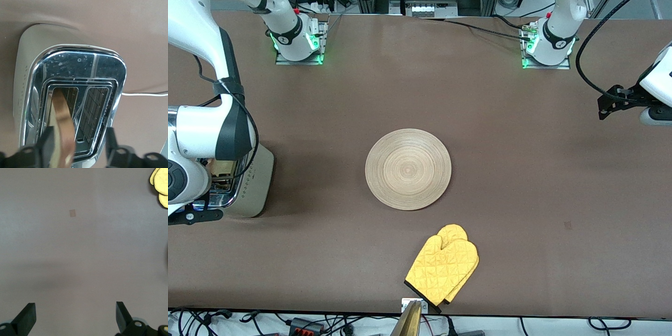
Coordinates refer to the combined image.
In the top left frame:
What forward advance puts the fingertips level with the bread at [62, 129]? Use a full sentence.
The forward offset of the bread at [62, 129] from the gripper's fingertips along the gripper's axis is 6.6 cm.
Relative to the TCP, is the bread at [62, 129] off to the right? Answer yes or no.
no
